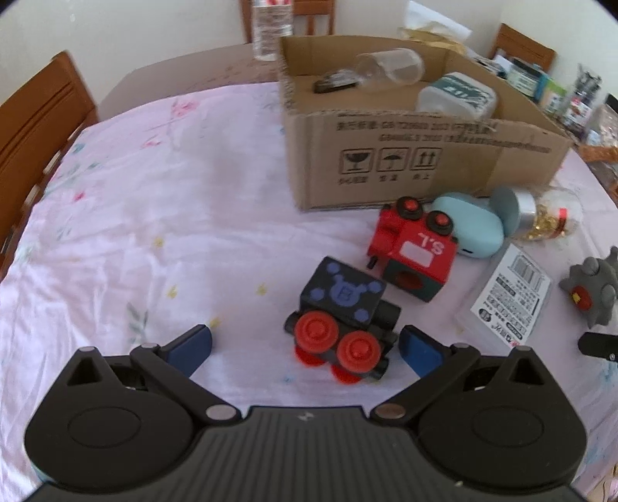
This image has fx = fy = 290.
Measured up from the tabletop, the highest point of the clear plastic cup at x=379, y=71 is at 0.06 m.
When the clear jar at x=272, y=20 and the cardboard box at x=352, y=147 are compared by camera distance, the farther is the clear jar.
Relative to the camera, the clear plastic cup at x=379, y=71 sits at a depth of 0.26 m.
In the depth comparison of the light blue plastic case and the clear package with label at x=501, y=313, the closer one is the clear package with label.
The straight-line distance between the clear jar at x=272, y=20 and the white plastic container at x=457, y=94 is 0.33 m.
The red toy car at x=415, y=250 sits 0.15 m from the camera.
